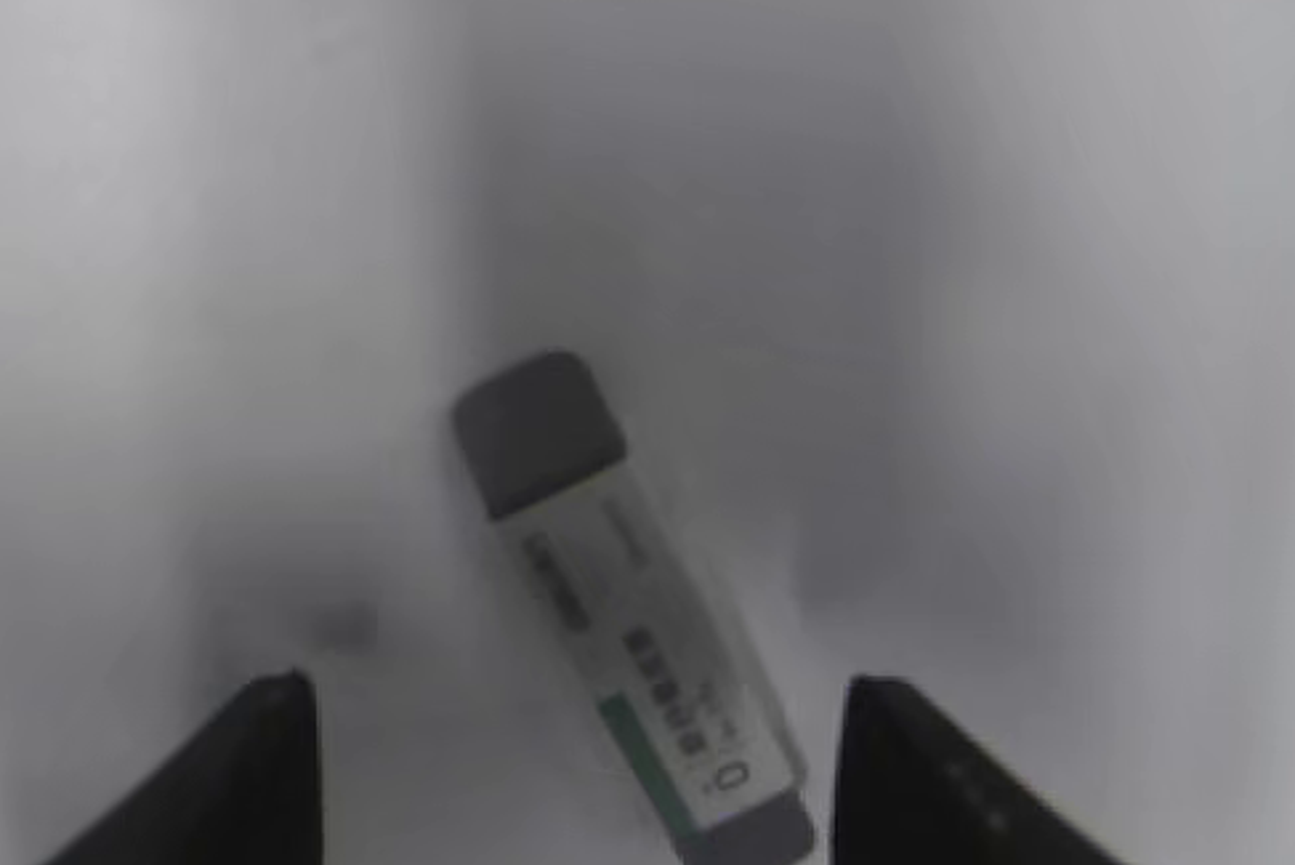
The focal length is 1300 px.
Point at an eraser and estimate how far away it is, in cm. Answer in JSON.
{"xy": [631, 621], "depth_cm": 13.7}
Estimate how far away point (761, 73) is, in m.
0.128
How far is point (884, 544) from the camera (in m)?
0.149
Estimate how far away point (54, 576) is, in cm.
13.8
